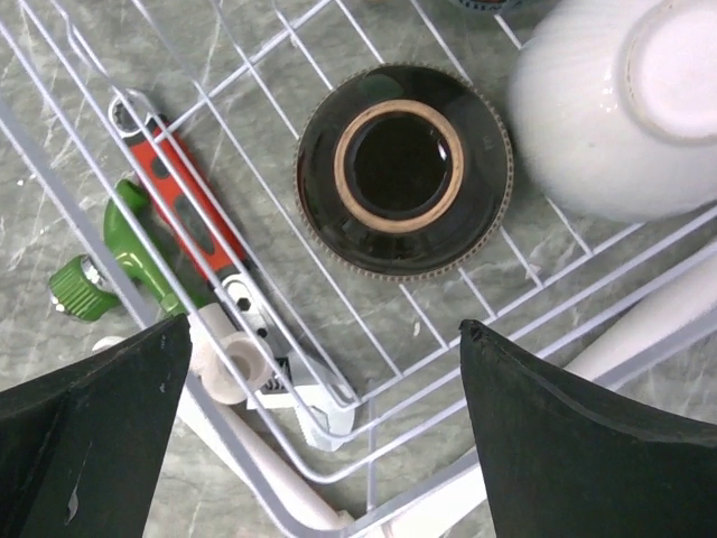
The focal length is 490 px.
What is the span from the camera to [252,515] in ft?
1.058

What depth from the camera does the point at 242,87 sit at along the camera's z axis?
292 millimetres

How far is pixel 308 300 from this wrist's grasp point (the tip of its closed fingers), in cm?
15.3

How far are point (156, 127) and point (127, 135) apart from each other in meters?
0.021

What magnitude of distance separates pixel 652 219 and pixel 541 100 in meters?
0.077

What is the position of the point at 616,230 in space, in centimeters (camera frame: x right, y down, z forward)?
(14.4, -2.2, 27.5)

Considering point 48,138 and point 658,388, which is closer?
point 658,388

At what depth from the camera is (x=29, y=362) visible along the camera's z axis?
13.01 inches

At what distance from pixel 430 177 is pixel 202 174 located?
156mm

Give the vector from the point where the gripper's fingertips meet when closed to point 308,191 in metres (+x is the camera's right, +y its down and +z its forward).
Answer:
(-0.012, -0.054, 0.076)

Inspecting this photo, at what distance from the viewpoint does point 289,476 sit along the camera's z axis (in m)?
0.294

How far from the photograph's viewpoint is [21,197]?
31.8 centimetres

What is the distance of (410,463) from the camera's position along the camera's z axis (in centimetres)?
30.6

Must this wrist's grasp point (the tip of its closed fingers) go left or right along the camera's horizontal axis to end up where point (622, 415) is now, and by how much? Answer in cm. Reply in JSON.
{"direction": "right", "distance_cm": 5.3}

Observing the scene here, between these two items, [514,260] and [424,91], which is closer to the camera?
[424,91]

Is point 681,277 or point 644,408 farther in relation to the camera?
point 681,277

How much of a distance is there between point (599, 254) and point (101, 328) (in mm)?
317

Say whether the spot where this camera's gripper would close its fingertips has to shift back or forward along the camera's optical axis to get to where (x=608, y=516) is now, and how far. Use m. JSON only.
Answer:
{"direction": "back", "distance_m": 0.082}

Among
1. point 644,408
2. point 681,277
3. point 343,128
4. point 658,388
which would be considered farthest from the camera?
point 658,388

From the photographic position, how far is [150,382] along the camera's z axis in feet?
0.387

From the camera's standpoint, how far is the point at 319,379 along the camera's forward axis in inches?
11.12

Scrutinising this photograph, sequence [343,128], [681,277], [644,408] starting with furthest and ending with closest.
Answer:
1. [681,277]
2. [343,128]
3. [644,408]

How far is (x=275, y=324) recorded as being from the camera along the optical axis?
11.66 inches

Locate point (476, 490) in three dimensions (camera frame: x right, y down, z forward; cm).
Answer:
(6.6, 12.5, 27.6)

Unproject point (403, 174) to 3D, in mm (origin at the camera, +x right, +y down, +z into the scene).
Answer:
(19, -39, 202)

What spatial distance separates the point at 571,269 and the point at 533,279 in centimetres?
2.1

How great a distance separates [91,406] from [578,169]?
19.7cm
